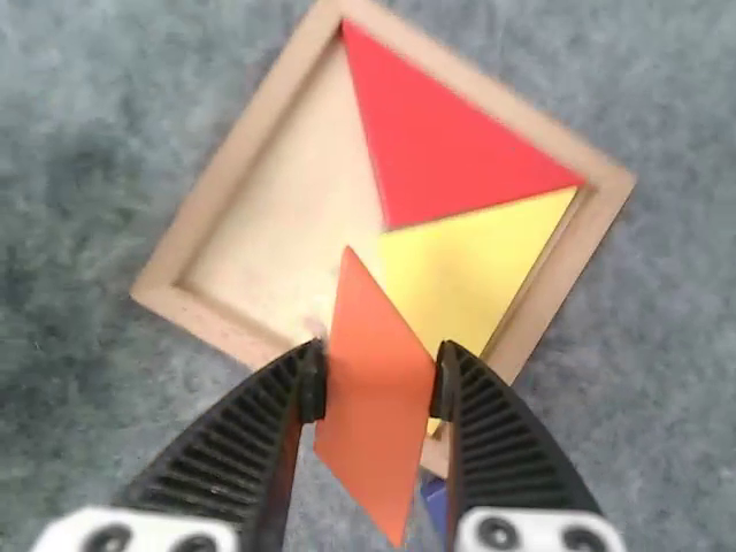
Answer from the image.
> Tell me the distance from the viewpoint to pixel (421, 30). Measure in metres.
0.181 metres
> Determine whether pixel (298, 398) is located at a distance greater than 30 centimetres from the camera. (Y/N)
N
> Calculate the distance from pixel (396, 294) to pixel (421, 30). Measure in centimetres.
9.2 centimetres
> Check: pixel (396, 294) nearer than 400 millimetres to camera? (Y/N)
Y
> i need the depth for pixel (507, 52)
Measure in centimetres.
18.3 centimetres
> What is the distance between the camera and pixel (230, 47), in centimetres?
17.8 centimetres
